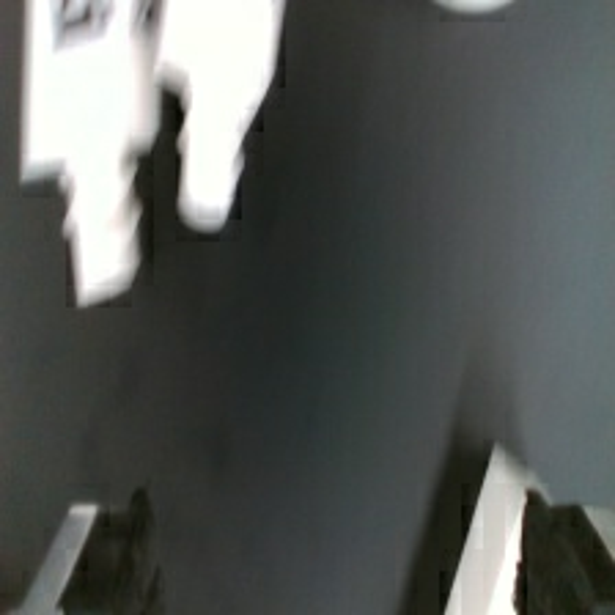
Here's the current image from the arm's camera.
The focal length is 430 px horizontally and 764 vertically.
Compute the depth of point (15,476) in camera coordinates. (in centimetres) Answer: around 20.4 centimetres
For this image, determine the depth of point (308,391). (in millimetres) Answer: around 198 millimetres
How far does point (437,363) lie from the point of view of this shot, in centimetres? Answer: around 19.7 centimetres
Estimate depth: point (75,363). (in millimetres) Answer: around 198 millimetres
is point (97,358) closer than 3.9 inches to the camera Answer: no
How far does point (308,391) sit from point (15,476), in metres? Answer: around 0.140 metres
